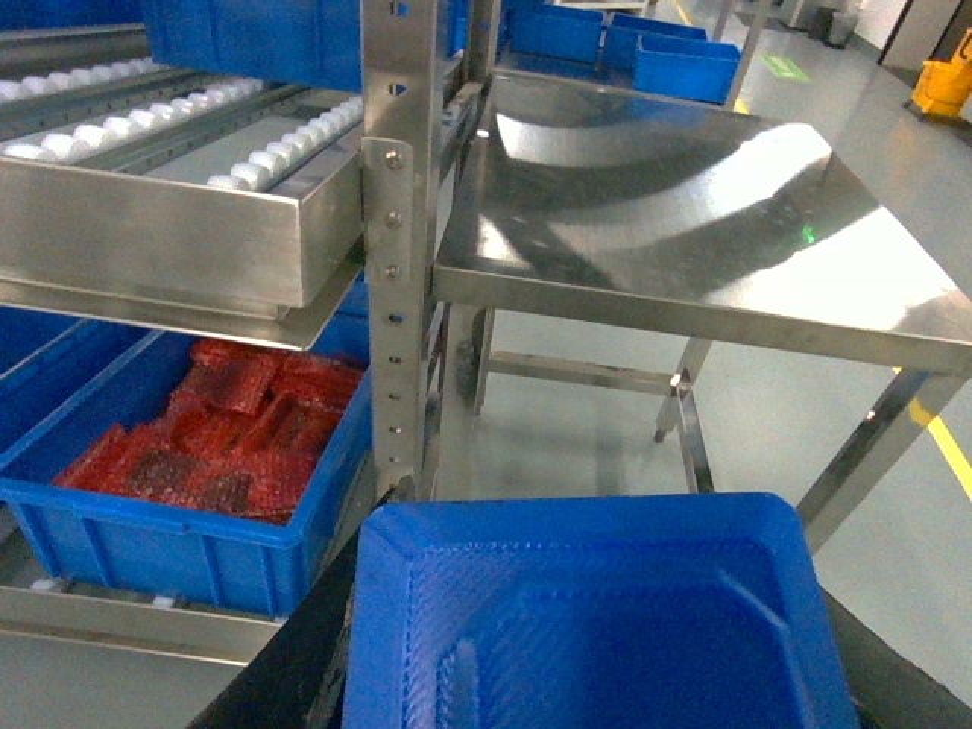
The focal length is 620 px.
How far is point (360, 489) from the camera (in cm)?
90.6
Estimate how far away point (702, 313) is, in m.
0.578
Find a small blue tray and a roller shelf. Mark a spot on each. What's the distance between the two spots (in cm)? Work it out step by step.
Small blue tray: at (608, 640), depth: about 6.0 cm
Roller shelf: at (169, 123), depth: about 58.2 cm
Difference across the image: about 42.1 cm
Depth difference = 58.2 - 6.0 = 52.2 cm
Straight-line distance = sqrt(difference across the image^2 + depth difference^2) = sqrt(42.1^2 + 52.2^2) = 67.1 cm
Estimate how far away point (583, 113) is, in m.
0.970
